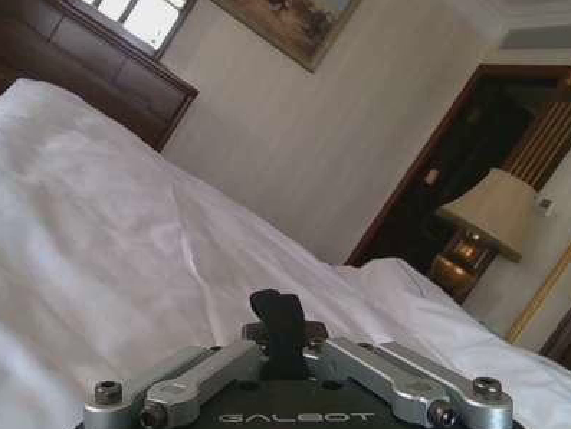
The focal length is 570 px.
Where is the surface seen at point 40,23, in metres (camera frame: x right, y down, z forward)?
(-1.186, -0.926, 2.655)

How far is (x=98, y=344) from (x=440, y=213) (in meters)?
2.557

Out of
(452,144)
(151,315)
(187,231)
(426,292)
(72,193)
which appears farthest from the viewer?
(452,144)

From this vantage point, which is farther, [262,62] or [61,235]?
[262,62]

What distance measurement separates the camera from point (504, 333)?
260.6cm

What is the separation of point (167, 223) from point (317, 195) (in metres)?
3.096

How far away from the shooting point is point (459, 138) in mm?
3804

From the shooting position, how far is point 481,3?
3.801m

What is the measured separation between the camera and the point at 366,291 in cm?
159.7

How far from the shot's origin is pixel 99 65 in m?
2.786

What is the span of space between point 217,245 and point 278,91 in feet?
9.279

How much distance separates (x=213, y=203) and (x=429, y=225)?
9.405 feet

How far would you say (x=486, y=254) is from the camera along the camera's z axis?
274.4 centimetres

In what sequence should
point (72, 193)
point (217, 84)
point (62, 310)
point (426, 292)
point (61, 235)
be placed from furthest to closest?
point (217, 84), point (426, 292), point (72, 193), point (61, 235), point (62, 310)

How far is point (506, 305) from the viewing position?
2.655 m

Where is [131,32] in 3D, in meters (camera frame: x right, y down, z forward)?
(-0.884, -1.046, 3.186)

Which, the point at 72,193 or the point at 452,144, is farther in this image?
the point at 452,144

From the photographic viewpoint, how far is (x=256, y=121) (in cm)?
357.0

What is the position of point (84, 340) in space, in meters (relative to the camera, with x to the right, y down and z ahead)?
(-0.128, 0.080, 0.355)

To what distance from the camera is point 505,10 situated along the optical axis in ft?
12.556

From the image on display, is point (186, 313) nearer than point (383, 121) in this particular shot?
Yes

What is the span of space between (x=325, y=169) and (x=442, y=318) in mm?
2507

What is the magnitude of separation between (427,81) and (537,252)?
159.5 centimetres
